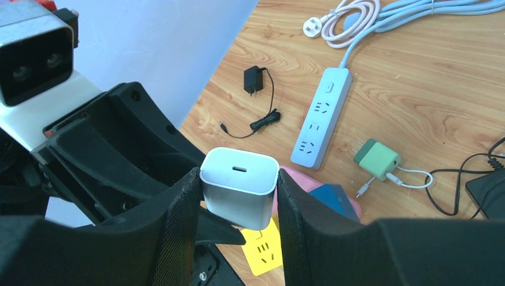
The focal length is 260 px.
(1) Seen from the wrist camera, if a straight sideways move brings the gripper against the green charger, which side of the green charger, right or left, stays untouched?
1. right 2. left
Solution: 1
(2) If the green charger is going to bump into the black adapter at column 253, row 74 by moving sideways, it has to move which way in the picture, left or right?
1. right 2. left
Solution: 2
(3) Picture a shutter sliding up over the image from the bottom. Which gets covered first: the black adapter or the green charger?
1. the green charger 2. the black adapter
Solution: 1
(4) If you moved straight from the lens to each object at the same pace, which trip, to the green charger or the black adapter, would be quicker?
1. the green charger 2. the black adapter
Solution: 1
